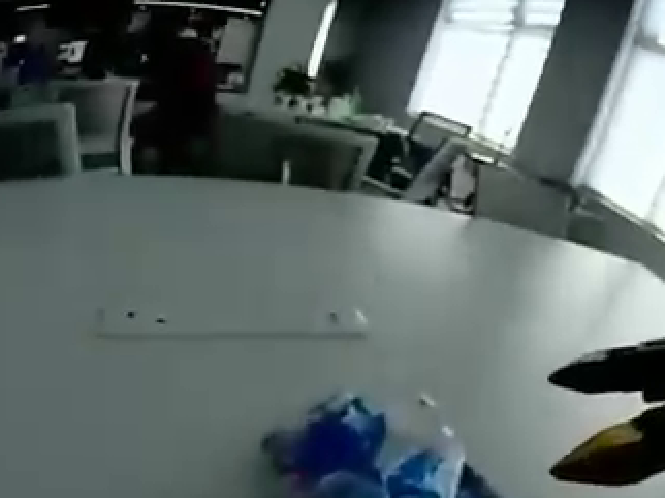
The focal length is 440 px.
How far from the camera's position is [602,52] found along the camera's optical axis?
230.3 centimetres

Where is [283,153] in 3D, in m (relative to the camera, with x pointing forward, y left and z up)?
(1.193, 0.136, 0.265)

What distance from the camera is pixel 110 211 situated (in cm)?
66.8

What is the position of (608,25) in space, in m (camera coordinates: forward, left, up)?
(2.219, -1.692, 1.614)

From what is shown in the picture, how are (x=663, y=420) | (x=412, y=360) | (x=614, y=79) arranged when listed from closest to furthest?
1. (x=663, y=420)
2. (x=412, y=360)
3. (x=614, y=79)

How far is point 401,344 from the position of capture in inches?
18.07

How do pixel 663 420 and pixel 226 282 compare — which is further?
pixel 226 282

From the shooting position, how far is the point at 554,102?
8.984 ft

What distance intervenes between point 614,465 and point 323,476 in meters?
0.17

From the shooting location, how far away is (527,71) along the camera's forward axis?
3.11 meters

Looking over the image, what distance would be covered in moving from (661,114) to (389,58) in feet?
11.41

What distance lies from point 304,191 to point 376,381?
22.02 inches

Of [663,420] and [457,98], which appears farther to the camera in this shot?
[457,98]

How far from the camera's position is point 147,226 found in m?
0.63

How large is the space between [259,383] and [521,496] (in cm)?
24.5

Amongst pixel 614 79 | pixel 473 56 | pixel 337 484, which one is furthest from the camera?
pixel 473 56

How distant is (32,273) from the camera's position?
1.553 ft

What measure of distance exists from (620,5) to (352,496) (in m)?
3.17

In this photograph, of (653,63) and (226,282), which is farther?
(653,63)

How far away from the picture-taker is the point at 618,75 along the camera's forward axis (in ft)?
7.33

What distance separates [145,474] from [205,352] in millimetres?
145

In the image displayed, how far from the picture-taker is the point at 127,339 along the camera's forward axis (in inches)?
15.47

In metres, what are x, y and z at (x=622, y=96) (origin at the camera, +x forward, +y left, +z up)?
(2.228, -1.748, 1.091)
